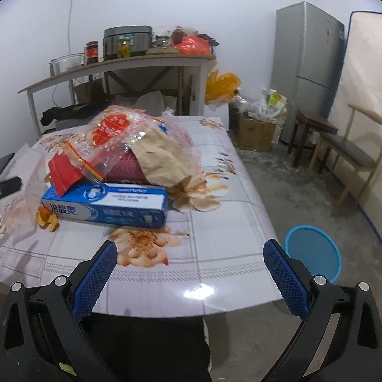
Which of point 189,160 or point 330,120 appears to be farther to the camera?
point 330,120

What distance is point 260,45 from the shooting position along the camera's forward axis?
1.48m

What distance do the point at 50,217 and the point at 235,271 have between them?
0.925 ft

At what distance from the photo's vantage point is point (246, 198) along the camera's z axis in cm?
28.5

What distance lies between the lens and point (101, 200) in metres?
0.22

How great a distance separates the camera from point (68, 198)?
8.50 inches

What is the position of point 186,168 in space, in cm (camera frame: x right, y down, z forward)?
(-0.7, -3.2, 25.3)

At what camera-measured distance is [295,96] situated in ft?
4.38

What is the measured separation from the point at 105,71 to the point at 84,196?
80.4cm

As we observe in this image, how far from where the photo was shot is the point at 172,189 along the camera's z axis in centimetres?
27.9

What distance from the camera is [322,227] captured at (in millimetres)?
845

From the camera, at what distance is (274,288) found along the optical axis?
16.6 centimetres

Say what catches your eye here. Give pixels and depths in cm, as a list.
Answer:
- blue bin (312, 252): 57.6 cm

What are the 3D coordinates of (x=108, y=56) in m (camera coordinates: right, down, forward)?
(-0.421, -0.688, 0.659)

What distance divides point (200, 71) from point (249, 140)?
2.866ft

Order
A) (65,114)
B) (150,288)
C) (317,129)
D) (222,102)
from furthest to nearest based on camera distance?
(222,102) → (317,129) → (65,114) → (150,288)

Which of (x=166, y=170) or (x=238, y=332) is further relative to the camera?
(x=238, y=332)

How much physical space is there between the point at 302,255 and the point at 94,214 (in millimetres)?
741
